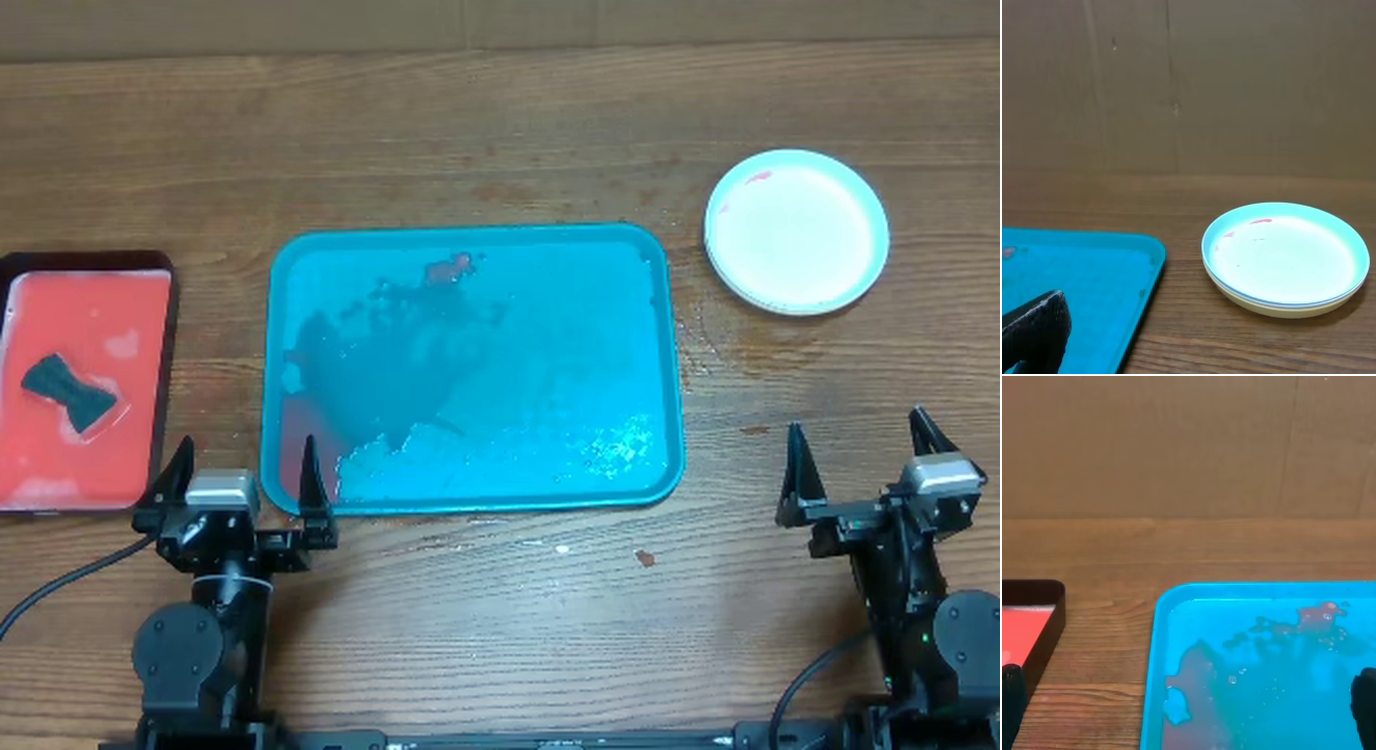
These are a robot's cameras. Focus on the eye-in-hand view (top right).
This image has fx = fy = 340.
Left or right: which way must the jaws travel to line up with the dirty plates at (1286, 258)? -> right
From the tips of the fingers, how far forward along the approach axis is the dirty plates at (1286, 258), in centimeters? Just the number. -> 25.3
